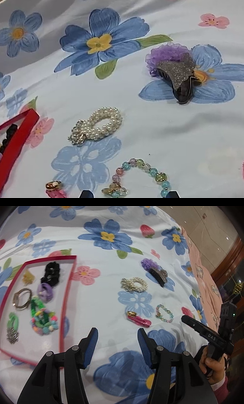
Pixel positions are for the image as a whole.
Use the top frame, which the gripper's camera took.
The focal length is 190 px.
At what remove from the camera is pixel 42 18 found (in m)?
0.544

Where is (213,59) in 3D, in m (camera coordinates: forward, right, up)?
(0.295, 0.155, 0.076)

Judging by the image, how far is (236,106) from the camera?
195 mm

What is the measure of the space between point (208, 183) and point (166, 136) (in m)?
0.077

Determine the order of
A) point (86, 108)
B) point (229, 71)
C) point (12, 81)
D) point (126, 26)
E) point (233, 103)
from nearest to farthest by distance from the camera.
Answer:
point (233, 103) < point (229, 71) < point (86, 108) < point (126, 26) < point (12, 81)

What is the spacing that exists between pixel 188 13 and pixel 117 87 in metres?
0.314

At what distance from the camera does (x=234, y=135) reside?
0.171 m

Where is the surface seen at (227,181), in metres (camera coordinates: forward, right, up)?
(0.134, 0.093, -0.067)

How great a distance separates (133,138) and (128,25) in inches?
15.35

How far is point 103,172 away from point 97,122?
9.1cm

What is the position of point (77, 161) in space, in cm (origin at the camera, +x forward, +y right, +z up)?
(23.9, -6.1, -8.2)

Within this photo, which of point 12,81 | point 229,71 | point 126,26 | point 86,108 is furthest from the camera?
point 12,81

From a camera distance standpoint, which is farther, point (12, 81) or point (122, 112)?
point (12, 81)

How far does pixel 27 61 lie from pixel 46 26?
0.446 feet

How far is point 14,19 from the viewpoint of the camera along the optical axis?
530mm

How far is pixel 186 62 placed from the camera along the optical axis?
253 mm

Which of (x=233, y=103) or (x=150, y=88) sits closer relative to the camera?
(x=233, y=103)

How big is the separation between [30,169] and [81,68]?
0.279 metres

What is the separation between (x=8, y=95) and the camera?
574 millimetres

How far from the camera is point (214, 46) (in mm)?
318

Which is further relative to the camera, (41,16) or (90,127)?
(41,16)

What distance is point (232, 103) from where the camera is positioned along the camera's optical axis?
20.0cm

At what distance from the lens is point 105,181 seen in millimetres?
194
